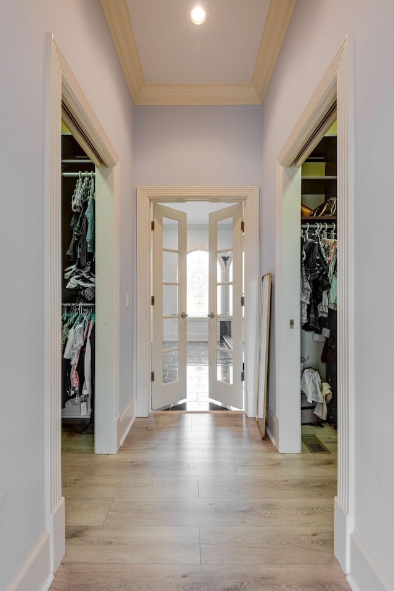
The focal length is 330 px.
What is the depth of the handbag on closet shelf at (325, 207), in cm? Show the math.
Opposite edges: (312, 210), (336, 210)
Physical span ≈ 21.2 cm
Apparent span = 336 − 312 = 24 px
Depth = focal length × physical span / apparent span = 330 × 21.2 / 24 = 291.5 cm
